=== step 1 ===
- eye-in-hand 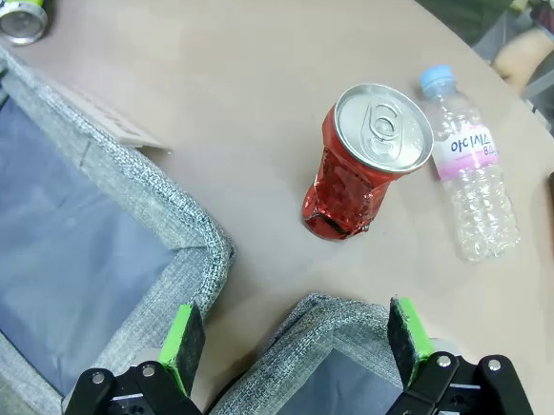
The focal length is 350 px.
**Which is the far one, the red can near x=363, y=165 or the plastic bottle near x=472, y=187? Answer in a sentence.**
In this photo, of the red can near x=363, y=165 and the plastic bottle near x=472, y=187, the more distant one is the plastic bottle.

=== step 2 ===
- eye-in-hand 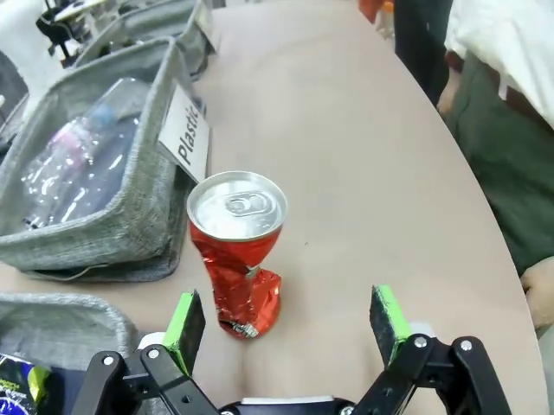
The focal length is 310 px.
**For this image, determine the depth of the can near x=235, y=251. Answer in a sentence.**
The can near x=235, y=251 is at a depth of 15.0 centimeters.

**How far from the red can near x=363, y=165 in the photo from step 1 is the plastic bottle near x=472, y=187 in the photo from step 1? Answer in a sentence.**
The plastic bottle near x=472, y=187 in the photo from step 1 and the red can near x=363, y=165 in the photo from step 1 are 17.6 centimeters apart.

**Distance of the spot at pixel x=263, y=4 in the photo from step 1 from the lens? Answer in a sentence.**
The estimated depth of the spot at pixel x=263, y=4 in the photo from step 1 from the camera is 29.3 centimeters.

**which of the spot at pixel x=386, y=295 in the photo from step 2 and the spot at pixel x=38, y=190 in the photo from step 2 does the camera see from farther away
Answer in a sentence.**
Out of the spot at pixel x=386, y=295 in the photo from step 2 and the spot at pixel x=38, y=190 in the photo from step 2, the one further from the camera is the spot at pixel x=38, y=190 in the photo from step 2.

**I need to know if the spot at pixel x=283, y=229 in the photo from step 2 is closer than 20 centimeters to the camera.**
no

